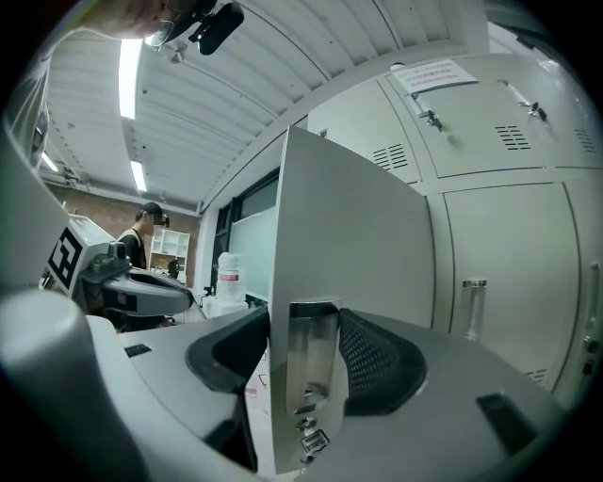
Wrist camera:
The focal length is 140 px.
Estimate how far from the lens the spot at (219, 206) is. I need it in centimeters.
339
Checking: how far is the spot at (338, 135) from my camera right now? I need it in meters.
0.35
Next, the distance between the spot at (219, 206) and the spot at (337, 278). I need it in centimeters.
406
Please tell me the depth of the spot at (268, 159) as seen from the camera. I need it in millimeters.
1767
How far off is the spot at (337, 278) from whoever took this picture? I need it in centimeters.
11
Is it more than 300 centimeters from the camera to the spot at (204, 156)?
nope
